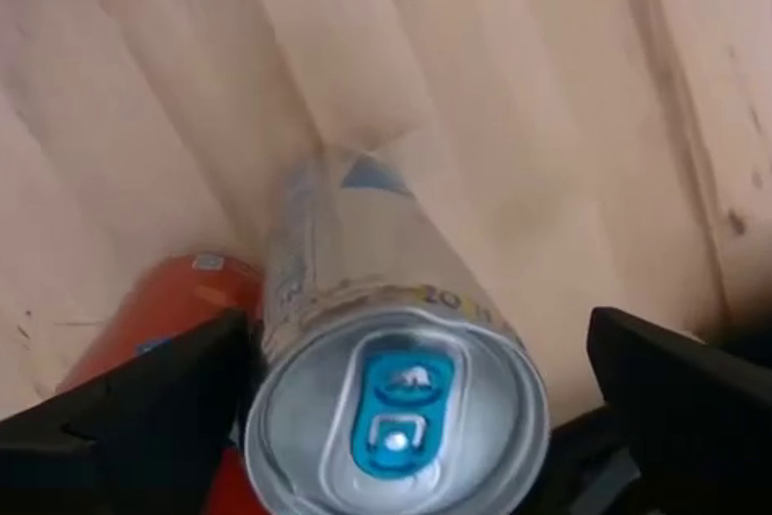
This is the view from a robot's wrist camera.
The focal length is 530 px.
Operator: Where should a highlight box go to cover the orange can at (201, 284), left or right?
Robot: left
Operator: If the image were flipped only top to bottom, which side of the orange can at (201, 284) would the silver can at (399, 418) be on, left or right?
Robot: right
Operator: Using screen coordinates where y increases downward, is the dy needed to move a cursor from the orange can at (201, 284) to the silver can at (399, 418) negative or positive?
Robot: positive
